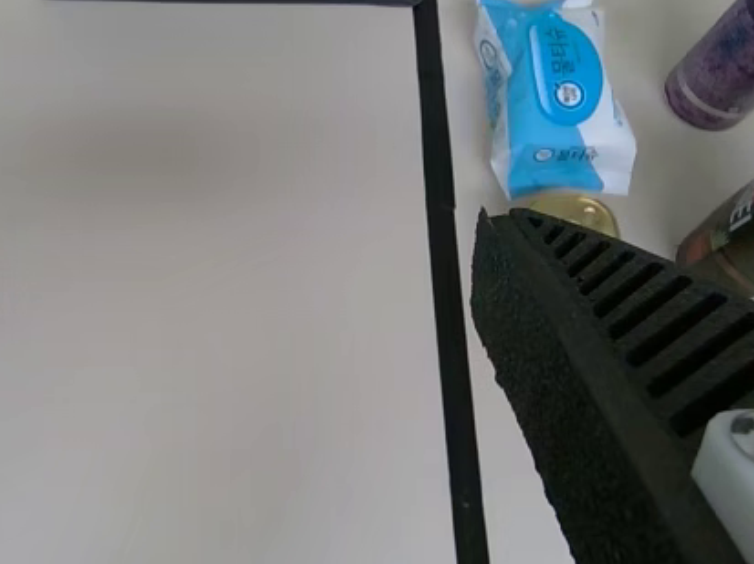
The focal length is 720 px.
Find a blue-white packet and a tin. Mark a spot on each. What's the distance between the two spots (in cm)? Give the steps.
Blue-white packet: pixel (563, 135), depth ~ 44.1 cm
Tin: pixel (579, 203), depth ~ 43.4 cm
Offset in the image plane ~ 4.2 cm
Depth offset = 44.1 - 43.4 = 0.7 cm
Distance = sqrt(offset in the image plane**2 + depth offset**2) = sqrt(4.2**2 + 0.7**2) = 4.3 cm
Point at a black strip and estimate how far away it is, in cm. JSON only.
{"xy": [473, 537], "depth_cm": 39.2}
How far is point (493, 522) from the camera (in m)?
0.396
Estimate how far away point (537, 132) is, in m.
0.442
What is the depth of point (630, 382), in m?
0.075
